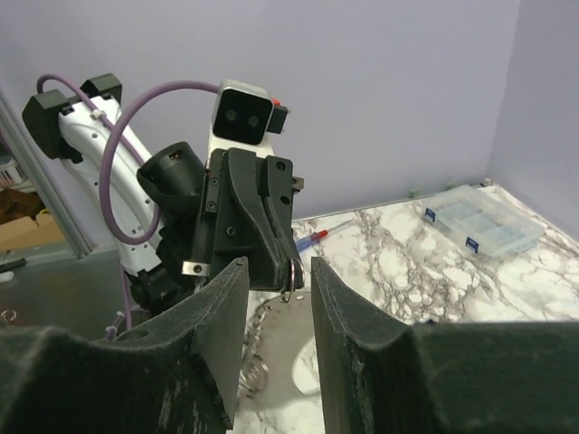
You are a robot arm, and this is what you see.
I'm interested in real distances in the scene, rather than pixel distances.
Euclidean point <8, 265>–point <73, 50>:
0.536 metres.
point <422, 30> distance from point <212, 55>:
0.424 metres.
point <8, 265> compared to point <212, 55>, nearer:
Point <212, 55>.
